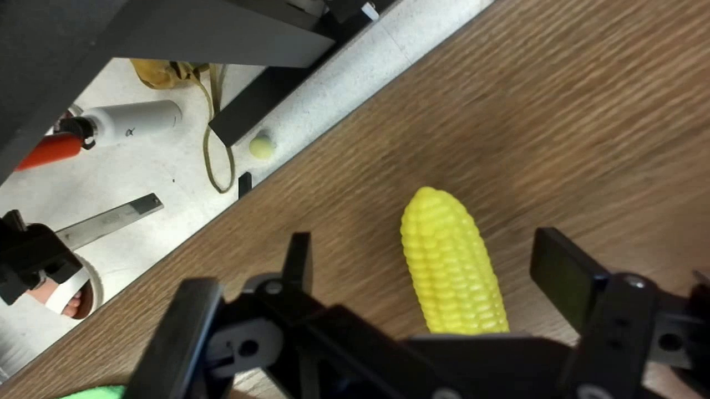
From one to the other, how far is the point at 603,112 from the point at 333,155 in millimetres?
112

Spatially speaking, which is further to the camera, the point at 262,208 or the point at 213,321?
the point at 262,208

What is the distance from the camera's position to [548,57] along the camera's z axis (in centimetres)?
15.9

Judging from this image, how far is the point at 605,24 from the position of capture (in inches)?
5.98

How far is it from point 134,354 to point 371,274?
16.0 centimetres

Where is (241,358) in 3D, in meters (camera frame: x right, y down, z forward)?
(-0.032, 0.044, 0.114)

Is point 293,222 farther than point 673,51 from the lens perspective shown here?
Yes

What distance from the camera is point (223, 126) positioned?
33.94 inches

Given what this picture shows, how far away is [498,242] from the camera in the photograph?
186mm

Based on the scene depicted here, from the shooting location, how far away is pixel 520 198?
178 mm

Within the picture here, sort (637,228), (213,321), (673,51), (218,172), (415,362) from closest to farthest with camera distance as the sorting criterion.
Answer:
(415,362), (213,321), (673,51), (637,228), (218,172)

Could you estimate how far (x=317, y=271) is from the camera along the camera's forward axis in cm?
20.7

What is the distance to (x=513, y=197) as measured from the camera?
7.01 inches

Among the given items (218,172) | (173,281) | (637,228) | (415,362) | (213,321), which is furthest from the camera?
(218,172)

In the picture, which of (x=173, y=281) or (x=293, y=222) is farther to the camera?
(x=173, y=281)

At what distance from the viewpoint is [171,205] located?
1.02m

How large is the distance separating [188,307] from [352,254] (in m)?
0.11

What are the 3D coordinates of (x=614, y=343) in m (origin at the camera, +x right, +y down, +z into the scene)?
(0.055, 0.030, 0.086)

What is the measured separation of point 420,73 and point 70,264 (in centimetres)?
27.6

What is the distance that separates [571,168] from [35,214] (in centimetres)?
136.4

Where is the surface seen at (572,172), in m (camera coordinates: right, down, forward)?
(0.090, -0.012, 0.170)

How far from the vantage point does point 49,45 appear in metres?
0.15

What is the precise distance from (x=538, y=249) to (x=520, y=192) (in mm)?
29
